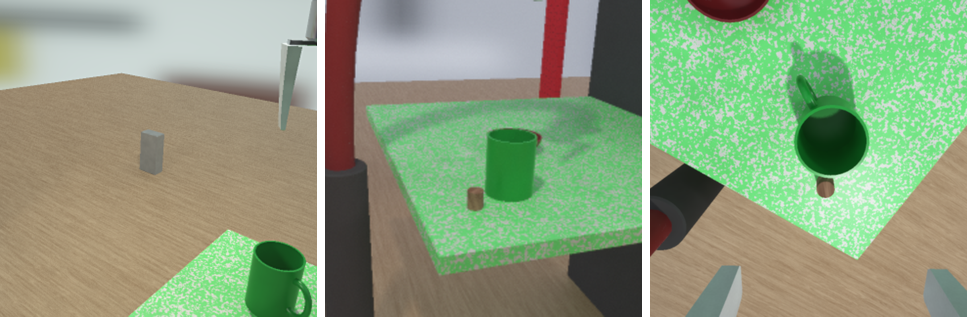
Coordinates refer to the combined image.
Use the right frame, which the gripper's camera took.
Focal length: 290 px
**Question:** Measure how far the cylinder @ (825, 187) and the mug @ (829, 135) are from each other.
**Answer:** Around 71 millimeters.

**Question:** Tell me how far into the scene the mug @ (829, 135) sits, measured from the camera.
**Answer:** Around 395 millimeters.

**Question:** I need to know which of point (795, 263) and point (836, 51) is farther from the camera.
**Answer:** Point (795, 263).

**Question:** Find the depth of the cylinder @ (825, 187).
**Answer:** Around 391 millimeters.

